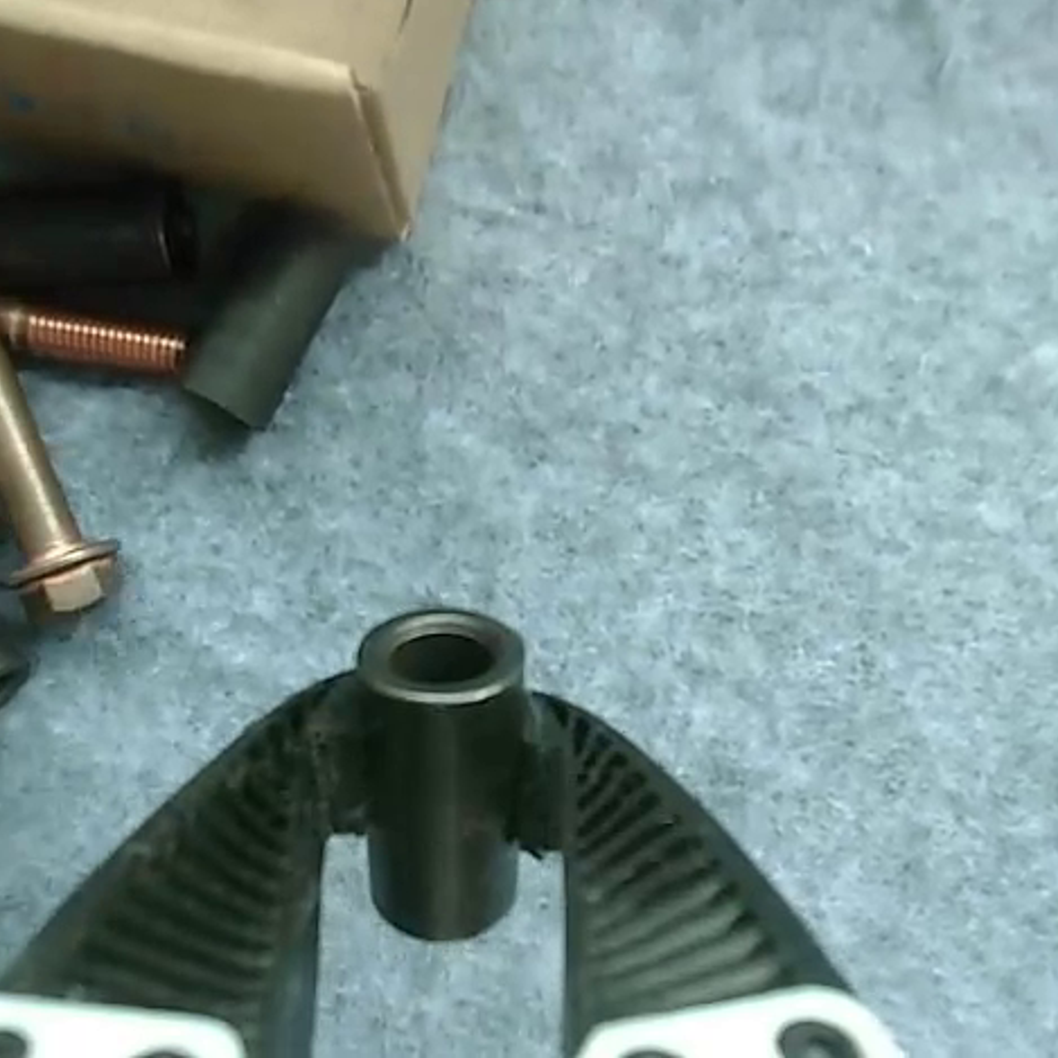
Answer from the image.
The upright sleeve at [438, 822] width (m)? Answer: about 0.019 m
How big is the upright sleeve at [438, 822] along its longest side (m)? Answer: about 0.039 m
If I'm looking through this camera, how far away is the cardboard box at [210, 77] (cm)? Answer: about 13.6 cm
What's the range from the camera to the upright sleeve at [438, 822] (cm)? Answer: about 11.4 cm
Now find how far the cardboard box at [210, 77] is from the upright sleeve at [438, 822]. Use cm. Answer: about 10.0 cm
